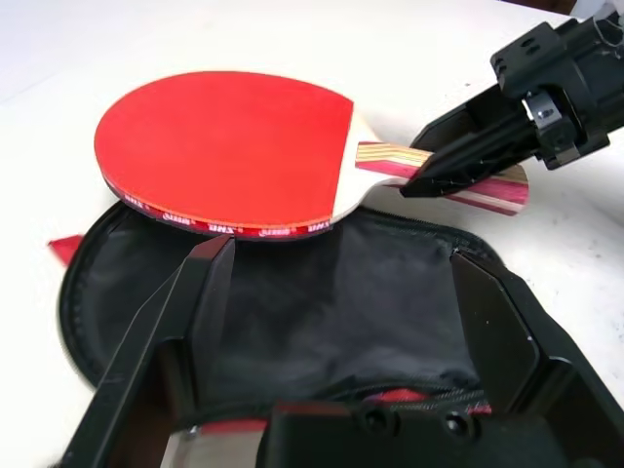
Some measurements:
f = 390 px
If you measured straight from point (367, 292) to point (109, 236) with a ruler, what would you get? Around 17.3 cm.
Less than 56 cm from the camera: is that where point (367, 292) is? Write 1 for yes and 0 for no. 1
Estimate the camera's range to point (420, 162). Around 23.7 cm.
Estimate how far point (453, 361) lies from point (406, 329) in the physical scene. Around 3.2 cm.
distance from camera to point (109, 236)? Around 25.4 cm.
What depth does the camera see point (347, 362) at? Around 21.9 cm.
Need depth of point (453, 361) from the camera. Around 21.9 cm.
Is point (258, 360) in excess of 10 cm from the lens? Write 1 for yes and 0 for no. 1
